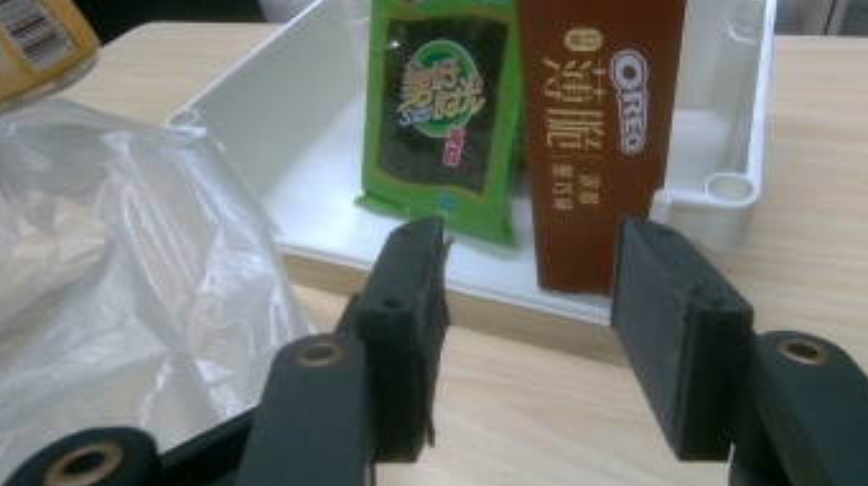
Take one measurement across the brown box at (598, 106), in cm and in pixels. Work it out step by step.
Physical size ~ 5.2 cm
Opposite edges: (525, 106), (673, 106)
Size in the image = 673 - 525 = 148 px
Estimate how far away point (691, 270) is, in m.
0.080
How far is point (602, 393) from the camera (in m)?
0.237
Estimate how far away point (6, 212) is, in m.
0.301
